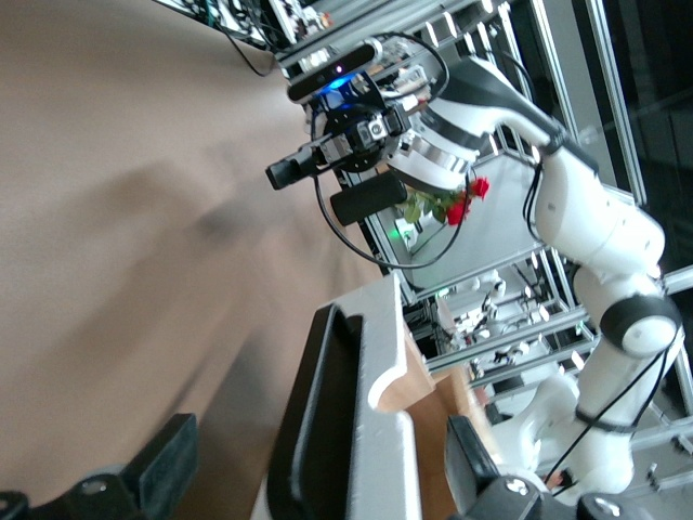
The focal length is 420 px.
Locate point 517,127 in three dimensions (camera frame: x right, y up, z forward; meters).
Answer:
(0.200, 0.164, 0.499)

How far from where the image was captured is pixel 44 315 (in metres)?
0.258

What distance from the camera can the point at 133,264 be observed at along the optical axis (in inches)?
13.77

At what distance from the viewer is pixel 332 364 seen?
20.1cm

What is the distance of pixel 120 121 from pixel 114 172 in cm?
7.3

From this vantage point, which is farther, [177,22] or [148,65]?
[177,22]

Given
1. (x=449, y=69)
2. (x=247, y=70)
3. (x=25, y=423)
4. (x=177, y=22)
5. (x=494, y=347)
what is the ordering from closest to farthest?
1. (x=25, y=423)
2. (x=449, y=69)
3. (x=177, y=22)
4. (x=247, y=70)
5. (x=494, y=347)

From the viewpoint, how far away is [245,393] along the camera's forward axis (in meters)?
0.427

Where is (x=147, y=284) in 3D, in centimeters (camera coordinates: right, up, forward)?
(-17.2, -1.7, 35.6)

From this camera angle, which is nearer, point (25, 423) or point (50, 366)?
point (25, 423)

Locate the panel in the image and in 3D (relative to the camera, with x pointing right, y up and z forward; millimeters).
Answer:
[384, 434], at (13, -64, 157)

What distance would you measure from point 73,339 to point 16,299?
4.1cm

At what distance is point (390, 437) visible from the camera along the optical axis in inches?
6.10

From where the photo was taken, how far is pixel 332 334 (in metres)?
0.221

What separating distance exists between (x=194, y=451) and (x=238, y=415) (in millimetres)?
271

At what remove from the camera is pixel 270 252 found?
63.7 centimetres

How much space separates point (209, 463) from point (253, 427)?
0.080 meters

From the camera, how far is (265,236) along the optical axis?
2.130ft
